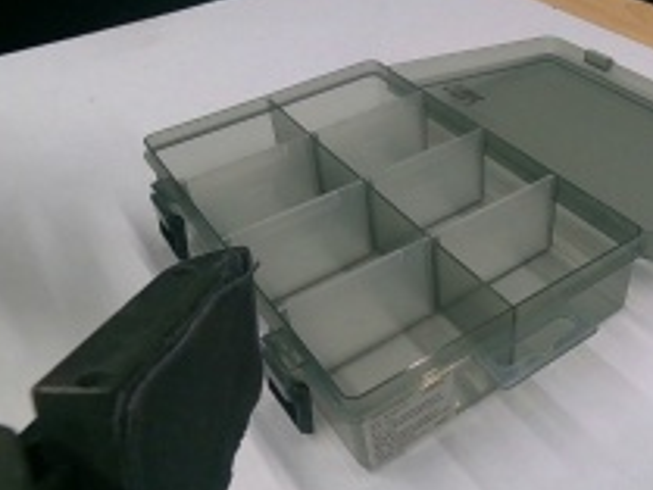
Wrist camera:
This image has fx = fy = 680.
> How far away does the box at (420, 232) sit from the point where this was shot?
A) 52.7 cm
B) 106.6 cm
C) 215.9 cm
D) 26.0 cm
D
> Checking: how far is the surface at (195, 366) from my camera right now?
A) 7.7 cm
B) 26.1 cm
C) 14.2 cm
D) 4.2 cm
A
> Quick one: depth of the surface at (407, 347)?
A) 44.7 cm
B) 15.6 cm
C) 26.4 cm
C
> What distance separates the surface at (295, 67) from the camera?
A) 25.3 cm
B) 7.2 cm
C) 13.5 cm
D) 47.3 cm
D
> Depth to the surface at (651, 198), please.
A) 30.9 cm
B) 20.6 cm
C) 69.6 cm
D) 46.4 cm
A
